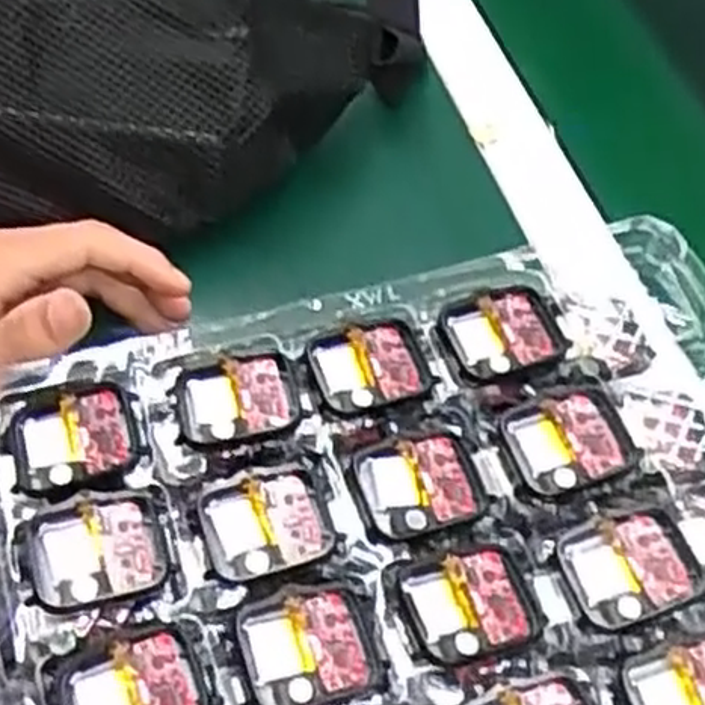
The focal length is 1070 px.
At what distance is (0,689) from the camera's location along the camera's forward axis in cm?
33.3

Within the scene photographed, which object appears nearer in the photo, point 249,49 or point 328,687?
point 328,687

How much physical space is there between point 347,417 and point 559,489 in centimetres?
7.9

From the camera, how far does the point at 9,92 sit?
0.455 meters

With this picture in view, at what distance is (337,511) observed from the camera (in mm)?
367

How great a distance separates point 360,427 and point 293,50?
18.9 cm

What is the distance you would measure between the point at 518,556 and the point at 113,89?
0.262m

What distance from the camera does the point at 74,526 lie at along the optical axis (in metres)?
0.347

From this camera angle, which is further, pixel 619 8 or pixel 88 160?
pixel 619 8

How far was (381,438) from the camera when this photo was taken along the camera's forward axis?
1.269ft

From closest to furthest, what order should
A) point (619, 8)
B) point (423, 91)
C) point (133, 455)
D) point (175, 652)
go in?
point (175, 652) < point (133, 455) < point (423, 91) < point (619, 8)

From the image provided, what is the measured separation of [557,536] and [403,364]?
0.084m

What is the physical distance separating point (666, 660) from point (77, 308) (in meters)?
0.230

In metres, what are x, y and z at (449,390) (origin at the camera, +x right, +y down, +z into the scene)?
(0.036, 0.014, 0.405)

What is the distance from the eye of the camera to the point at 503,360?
0.409 meters

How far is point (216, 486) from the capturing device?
36.6cm

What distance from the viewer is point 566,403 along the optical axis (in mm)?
389

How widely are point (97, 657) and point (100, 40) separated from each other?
270 mm

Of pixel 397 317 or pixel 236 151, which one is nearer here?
pixel 397 317

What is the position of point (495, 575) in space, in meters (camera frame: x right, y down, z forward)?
(0.048, 0.075, 0.357)

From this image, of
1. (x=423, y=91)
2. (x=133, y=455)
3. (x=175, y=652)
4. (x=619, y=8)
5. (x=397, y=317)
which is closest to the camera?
(x=175, y=652)

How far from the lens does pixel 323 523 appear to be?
0.362m

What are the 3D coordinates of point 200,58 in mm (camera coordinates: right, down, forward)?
(-68, -130, 474)
